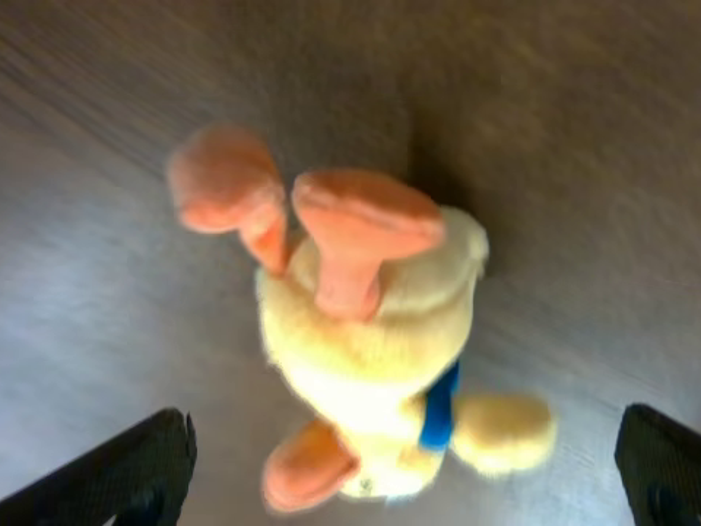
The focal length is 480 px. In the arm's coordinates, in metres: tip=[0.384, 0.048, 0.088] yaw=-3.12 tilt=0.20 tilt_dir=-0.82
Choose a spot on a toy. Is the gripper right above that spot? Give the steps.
Toy: at (367, 282)
Spot straight below the gripper: (426, 339)
Offset right in the image ~ -0.015 m
Offset up in the image ~ 0.020 m
Image right, in the arm's axes = (cos(yaw), sin(yaw)) = (cos(-3.12), sin(-3.12)) = (-1.000, -0.022)
Image up, in the arm's axes = (-sin(yaw), cos(yaw)) = (0.022, -1.000)
Move = offset right * image right + offset up * image up = -0.015 * (-1.000, -0.022) + 0.020 * (0.022, -1.000) = (0.015, -0.020) m
Goal = tip + move = (0.384, 0.048) + (0.015, -0.020) = (0.399, 0.028) m
Distance to move = sqrt(0.015**2 + (-0.020)**2) = 0.025 m
Lined up (within 0.02 m)? 0.025 >= 0.02, so no
